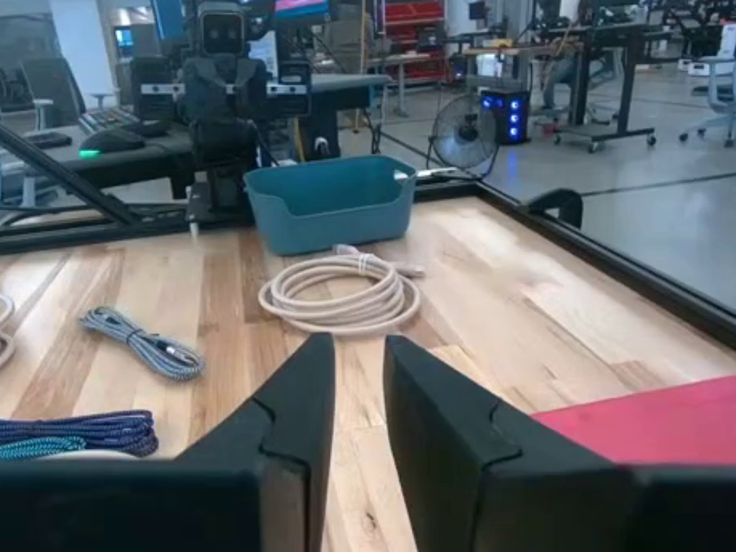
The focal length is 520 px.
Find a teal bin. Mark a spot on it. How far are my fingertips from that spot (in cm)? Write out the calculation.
Where the fingertips would meet: at (361, 357), depth ≈ 10.9 cm
Teal bin: at (361, 209), depth ≈ 60.4 cm
Ahead = object depth − fingertip depth = 60.4 − 10.9 = 49.5 cm
Right of the fingertips ≈ 4.8 cm
Down from the fingertips ≈ -8.7 cm
Total distance = √(ahead² + right² + down²) = √(49.5² + 4.8² + (-8.7)²) = 50.5 cm
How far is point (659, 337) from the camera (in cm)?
40.3
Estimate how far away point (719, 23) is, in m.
4.817
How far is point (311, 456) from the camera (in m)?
0.062
